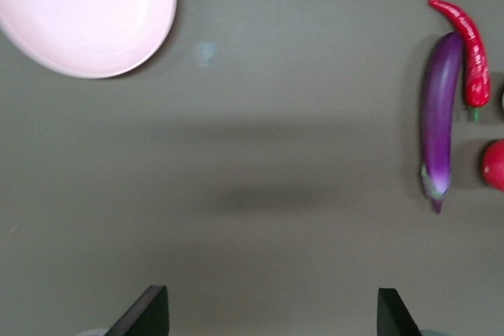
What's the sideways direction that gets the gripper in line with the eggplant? right
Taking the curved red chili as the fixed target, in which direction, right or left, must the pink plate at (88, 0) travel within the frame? right
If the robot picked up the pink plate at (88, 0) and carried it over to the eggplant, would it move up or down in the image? down
